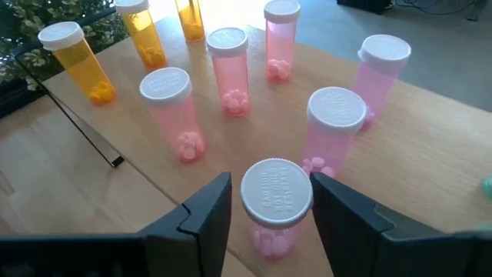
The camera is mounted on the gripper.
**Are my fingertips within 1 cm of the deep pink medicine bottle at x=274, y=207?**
No.

